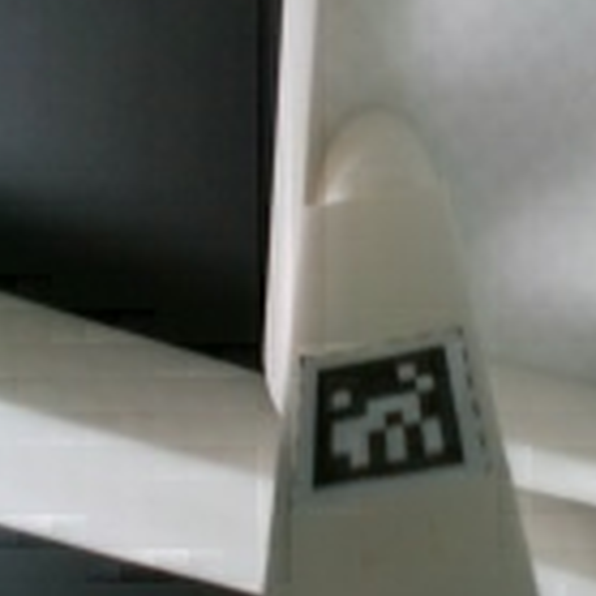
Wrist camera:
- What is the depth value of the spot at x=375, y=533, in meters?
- 0.088 meters
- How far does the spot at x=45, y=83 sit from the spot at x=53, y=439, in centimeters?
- 5.2 centimeters
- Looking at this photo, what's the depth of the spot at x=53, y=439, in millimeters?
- 172 millimeters
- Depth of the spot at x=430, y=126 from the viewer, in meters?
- 0.176 meters
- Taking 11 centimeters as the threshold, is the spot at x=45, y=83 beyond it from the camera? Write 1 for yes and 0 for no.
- 1
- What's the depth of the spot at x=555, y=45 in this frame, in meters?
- 0.168 meters
